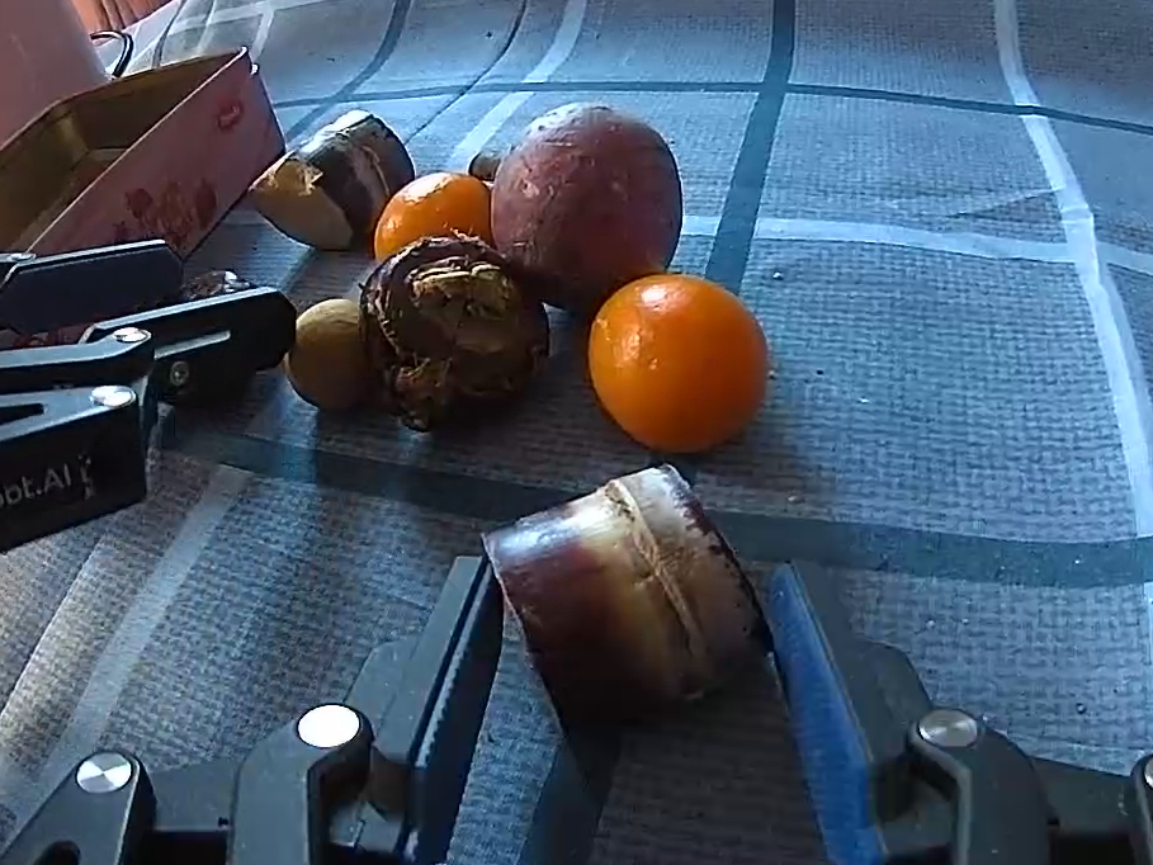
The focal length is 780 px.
3 in of clearance, enough for the short purple cane segment seen at [629, 600]? (yes/no) Answer: Yes.
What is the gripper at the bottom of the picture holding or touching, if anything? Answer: It has a short, dark purple and cream cylindrical piece, which looks like cut sugarcane, between its jaws.
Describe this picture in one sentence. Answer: Robot grippers reach over a striped grey-blue cloth that holds orange fruits, a round purplish-red item, cut purple cane-like pieces and other produce, with an open pink tin at the left.
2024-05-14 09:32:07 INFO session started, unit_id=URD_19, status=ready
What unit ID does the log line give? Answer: URD_19
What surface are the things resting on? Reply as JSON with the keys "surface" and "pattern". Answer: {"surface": "grey-blue cloth", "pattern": "dark and white crossing stripes"}
